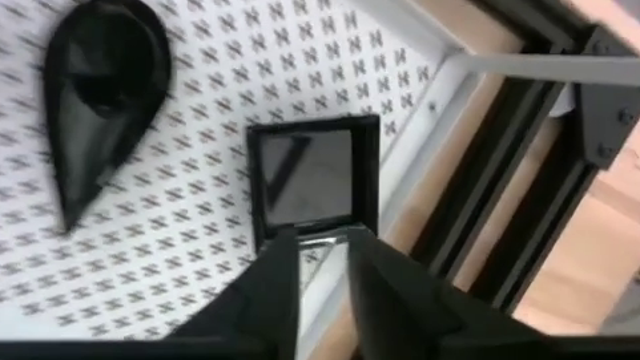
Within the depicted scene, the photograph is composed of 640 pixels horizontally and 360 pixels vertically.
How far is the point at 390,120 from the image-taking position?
0.23m

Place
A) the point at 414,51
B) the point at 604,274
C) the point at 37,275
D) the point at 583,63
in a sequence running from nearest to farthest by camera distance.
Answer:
the point at 583,63 → the point at 37,275 → the point at 414,51 → the point at 604,274

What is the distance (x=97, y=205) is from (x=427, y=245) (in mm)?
172

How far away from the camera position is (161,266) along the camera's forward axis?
0.677 ft

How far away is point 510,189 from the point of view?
264 mm

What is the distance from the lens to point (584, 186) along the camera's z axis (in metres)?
0.26

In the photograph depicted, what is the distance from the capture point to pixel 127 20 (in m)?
0.17

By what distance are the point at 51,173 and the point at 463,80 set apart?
19.8 cm

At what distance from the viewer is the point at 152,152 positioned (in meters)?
0.19

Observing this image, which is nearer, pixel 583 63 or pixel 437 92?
pixel 583 63

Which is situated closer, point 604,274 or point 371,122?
point 371,122

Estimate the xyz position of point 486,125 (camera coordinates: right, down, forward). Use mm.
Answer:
(91, -30, 244)

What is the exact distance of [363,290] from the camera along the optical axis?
0.300ft

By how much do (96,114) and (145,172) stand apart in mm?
35

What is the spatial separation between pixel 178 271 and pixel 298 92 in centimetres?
10.5

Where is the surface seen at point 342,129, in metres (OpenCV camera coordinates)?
(0.010, -0.024, 0.206)

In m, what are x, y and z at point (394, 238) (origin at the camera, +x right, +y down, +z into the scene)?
(0.042, 0.033, 0.250)

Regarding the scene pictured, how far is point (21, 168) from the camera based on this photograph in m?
0.17

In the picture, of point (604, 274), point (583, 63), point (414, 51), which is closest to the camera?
point (583, 63)

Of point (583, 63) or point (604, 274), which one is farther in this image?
point (604, 274)

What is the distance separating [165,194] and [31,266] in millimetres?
68

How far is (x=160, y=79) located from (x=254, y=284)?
0.13 metres

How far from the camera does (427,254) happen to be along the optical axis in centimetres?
24.4
